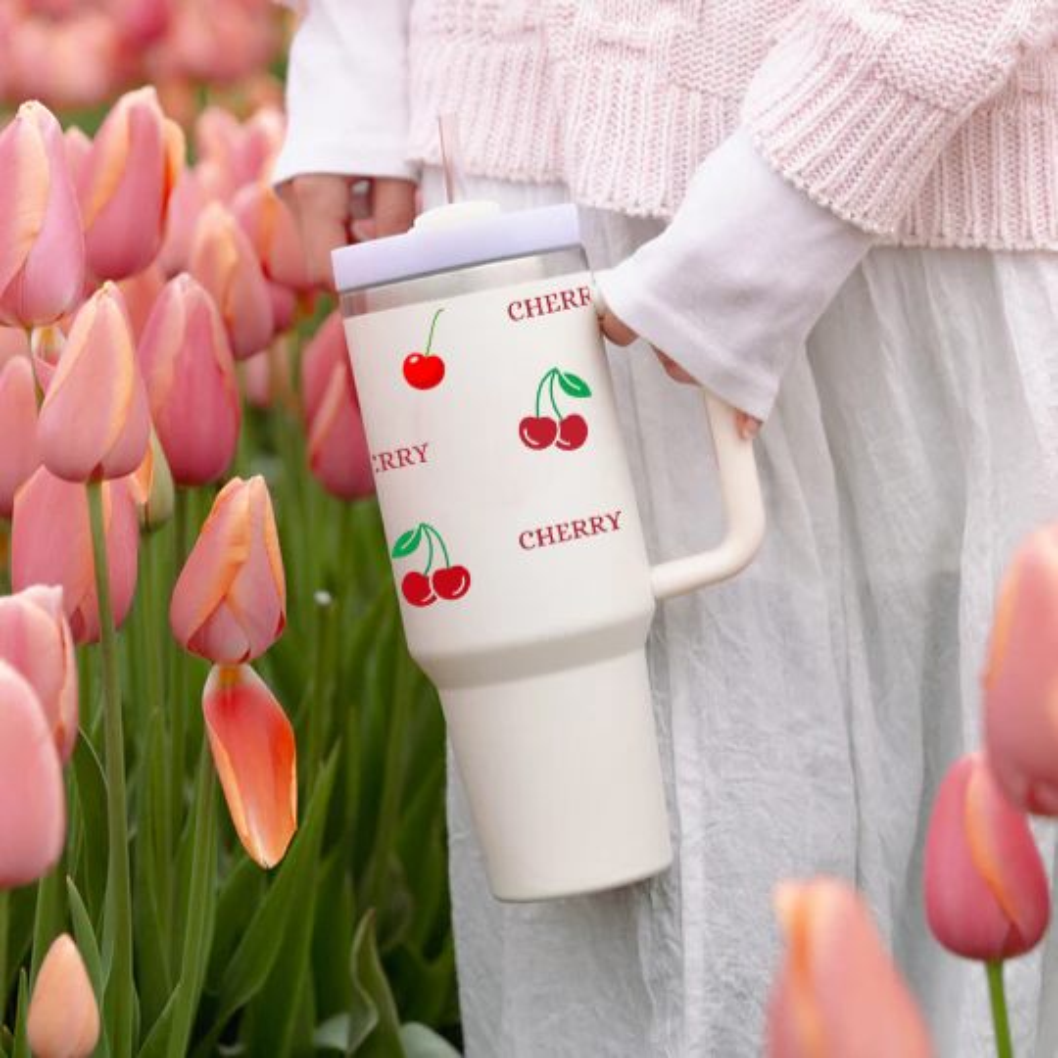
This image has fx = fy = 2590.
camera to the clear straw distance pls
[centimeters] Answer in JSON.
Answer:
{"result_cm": 106.9}
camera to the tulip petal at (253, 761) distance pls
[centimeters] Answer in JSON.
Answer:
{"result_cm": 93.8}
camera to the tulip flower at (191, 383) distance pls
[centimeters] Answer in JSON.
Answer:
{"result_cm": 107.6}
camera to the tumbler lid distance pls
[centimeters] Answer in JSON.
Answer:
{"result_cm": 100.3}
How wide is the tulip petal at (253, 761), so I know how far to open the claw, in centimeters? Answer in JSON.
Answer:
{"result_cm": 2.8}
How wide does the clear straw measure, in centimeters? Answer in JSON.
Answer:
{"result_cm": 0.8}
